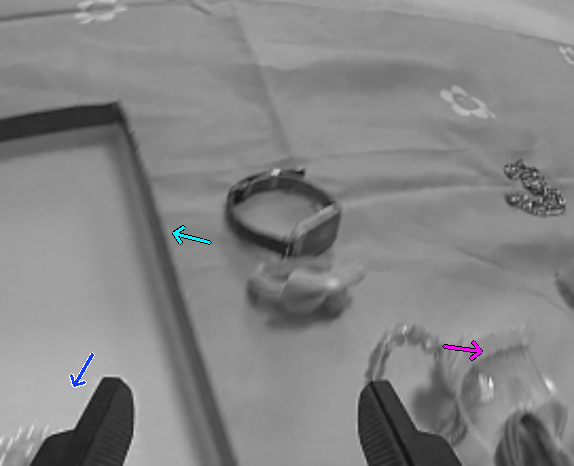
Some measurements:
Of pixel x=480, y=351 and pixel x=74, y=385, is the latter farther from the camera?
No
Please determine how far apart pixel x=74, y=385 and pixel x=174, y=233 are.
9.7 cm
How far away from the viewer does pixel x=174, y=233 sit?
25.5 cm
